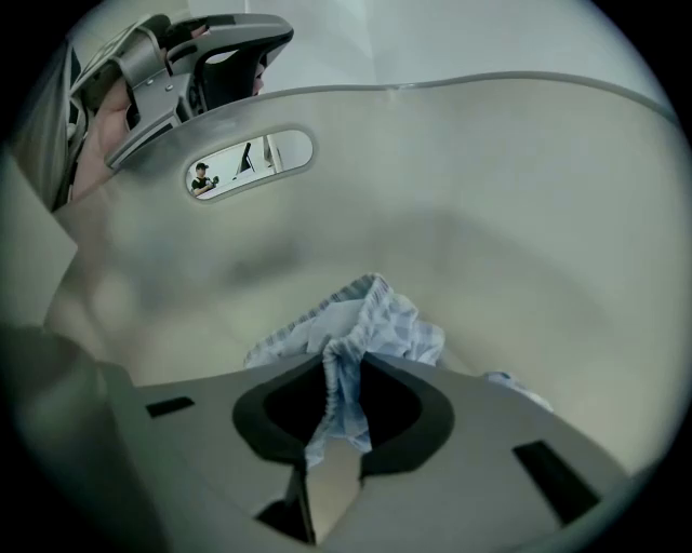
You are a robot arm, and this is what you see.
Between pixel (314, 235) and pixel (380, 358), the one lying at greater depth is pixel (314, 235).
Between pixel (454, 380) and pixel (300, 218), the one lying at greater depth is pixel (300, 218).
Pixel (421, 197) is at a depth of 13.5 inches.
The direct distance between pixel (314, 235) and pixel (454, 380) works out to 12.5 inches.
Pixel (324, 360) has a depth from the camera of 3.7 inches.
